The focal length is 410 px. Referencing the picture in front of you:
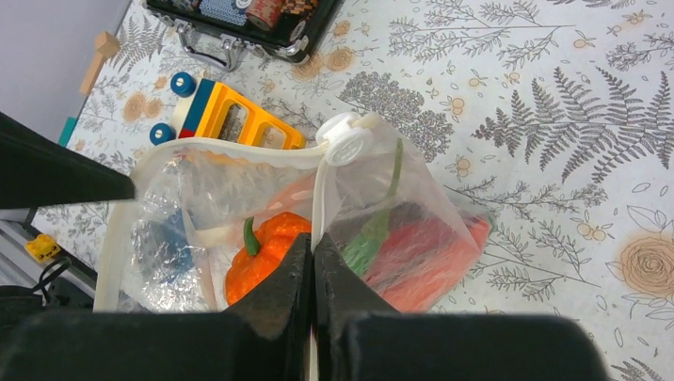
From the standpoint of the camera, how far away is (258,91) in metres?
0.484

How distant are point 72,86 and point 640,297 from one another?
81.7 cm

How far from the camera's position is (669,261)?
0.969 feet

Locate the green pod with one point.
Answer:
(375, 230)

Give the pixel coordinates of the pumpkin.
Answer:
(266,249)

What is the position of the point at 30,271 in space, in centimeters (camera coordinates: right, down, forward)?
(-45.5, 12.0, 57.4)

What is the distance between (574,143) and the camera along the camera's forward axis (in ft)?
1.109

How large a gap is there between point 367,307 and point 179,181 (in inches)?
5.90

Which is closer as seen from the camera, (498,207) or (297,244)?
(297,244)

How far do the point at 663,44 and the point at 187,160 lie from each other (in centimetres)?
37.0

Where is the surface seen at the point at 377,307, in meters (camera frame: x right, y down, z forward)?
(0.008, 0.023, 0.082)

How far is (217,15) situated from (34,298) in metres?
0.390

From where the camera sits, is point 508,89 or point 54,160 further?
point 508,89

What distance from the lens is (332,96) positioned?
441mm

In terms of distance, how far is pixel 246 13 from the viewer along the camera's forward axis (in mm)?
469

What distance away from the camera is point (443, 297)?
1.138 ft

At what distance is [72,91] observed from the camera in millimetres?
681

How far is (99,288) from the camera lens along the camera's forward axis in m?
0.204

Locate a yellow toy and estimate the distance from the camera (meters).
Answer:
(238,122), 0.480 meters
